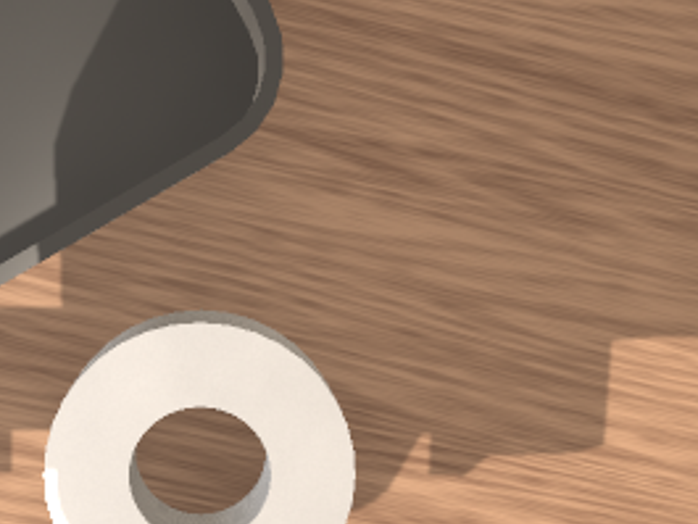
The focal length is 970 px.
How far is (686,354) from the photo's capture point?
0.25 meters

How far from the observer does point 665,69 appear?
0.24 m

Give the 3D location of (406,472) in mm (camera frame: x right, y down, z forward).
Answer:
(14, 52, 239)

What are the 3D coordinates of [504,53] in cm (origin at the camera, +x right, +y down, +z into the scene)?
(3.5, -4.8, 23.2)

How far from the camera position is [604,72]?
9.28 inches

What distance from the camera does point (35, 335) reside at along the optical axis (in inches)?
8.76

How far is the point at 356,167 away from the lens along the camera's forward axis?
23.0cm

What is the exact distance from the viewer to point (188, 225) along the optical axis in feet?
0.74

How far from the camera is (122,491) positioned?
0.21 meters

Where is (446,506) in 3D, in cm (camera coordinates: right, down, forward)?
(2.4, 6.1, 24.1)

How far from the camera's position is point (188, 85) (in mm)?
219

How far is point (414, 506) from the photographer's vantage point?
0.787 feet
